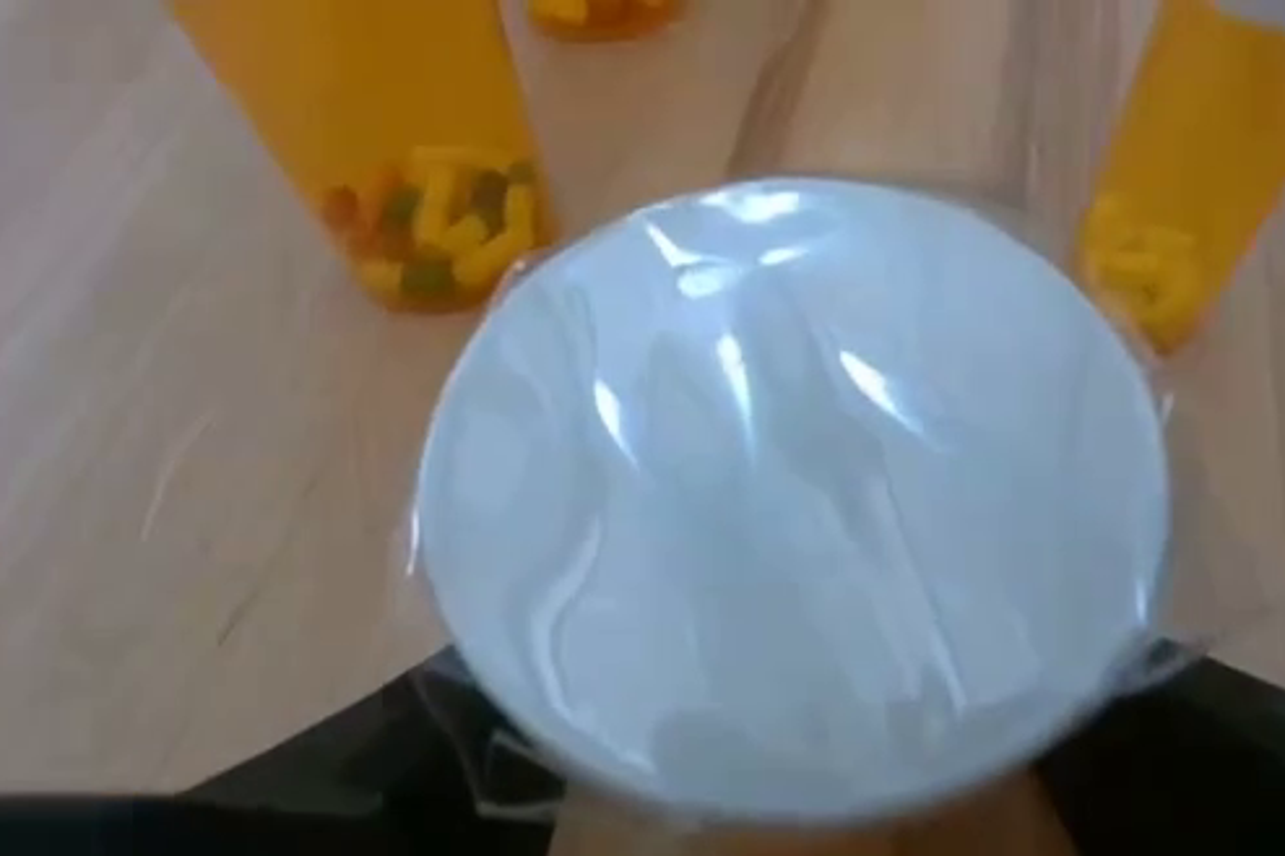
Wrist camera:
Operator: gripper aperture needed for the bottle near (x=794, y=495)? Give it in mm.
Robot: Somewhere near 67 mm.
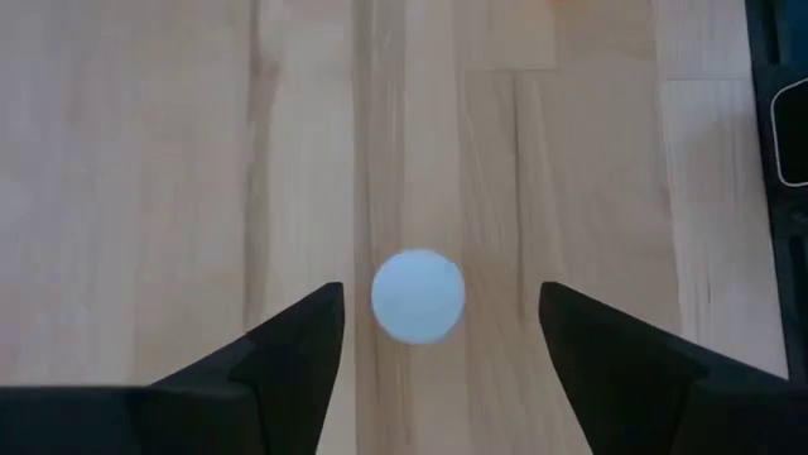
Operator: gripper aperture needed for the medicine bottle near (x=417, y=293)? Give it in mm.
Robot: Somewhere near 26 mm.
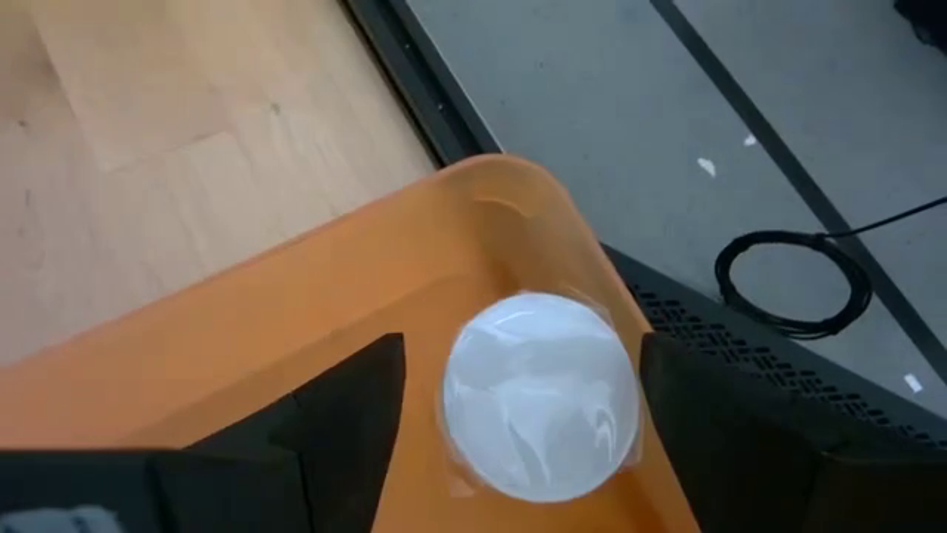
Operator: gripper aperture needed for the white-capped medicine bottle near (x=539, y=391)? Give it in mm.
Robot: Somewhere near 44 mm.
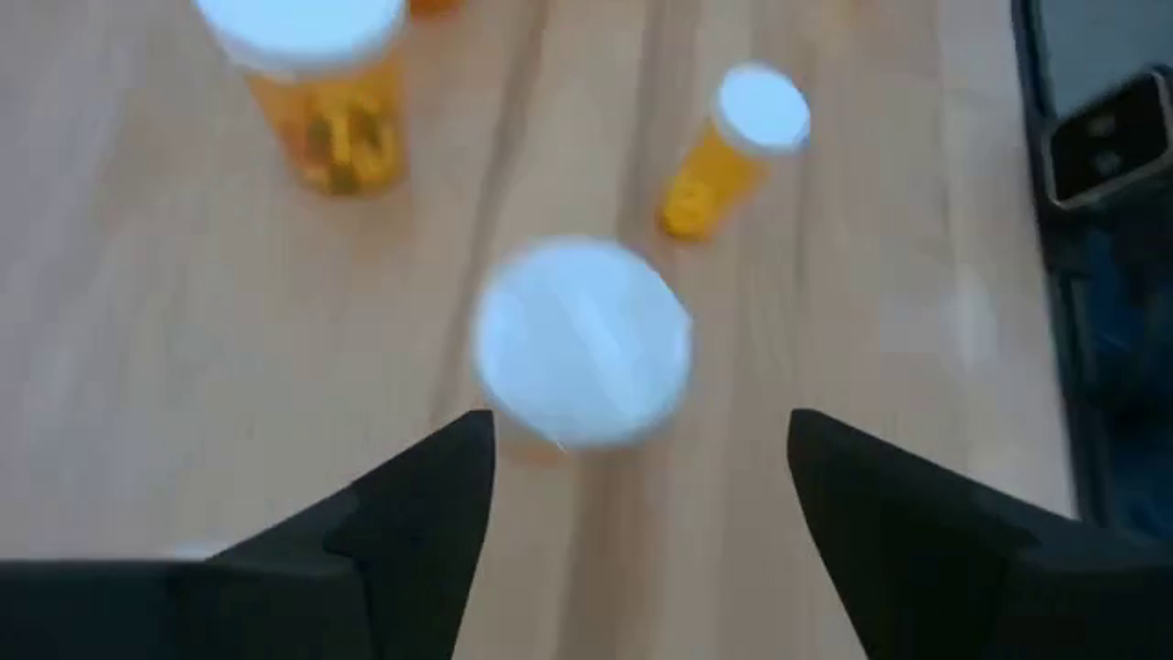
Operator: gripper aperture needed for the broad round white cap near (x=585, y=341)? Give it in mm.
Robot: Somewhere near 46 mm.
